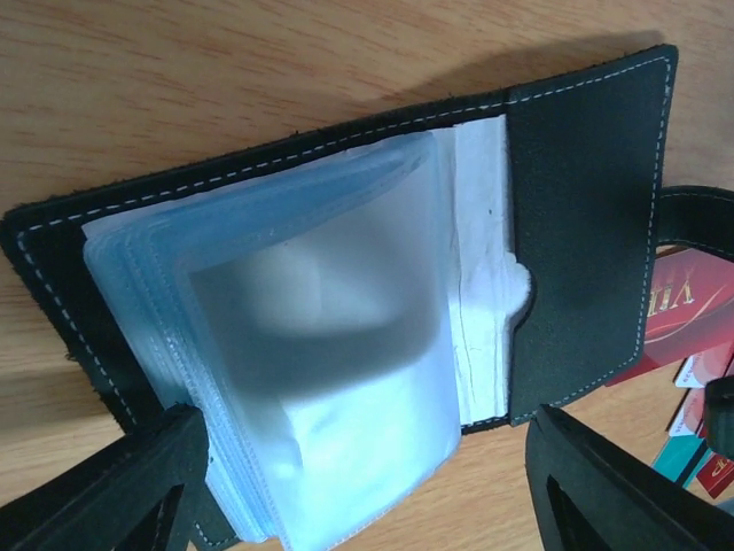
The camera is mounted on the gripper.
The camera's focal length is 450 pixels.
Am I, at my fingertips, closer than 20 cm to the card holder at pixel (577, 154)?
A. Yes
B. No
A
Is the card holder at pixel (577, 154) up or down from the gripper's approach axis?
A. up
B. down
A
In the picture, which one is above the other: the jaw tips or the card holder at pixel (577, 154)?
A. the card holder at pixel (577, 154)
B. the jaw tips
A
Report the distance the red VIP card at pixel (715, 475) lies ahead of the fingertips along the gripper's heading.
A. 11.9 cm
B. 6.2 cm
A
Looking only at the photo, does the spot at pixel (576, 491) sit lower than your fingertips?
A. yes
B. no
A
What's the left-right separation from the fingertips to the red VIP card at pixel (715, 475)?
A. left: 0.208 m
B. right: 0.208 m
B
